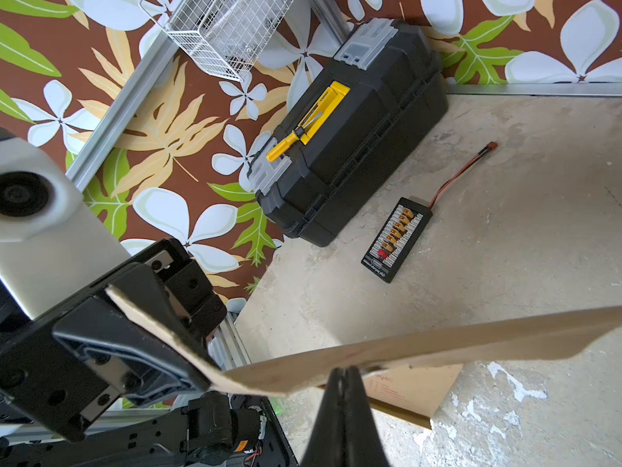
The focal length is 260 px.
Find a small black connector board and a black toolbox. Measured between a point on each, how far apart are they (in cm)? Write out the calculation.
Small black connector board: at (409, 218), depth ≈ 47.6 cm
Black toolbox: at (313, 188), depth ≈ 48.4 cm
Offset in the image plane ≈ 18.2 cm
Depth offset = 48.4 - 47.6 = 0.8 cm
Total distance = sqrt(offset in the image plane^2 + depth offset^2) = sqrt(18.2^2 + 0.8^2) = 18.2 cm
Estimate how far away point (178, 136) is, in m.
0.526
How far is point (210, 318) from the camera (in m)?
0.193
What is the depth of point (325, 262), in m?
0.582
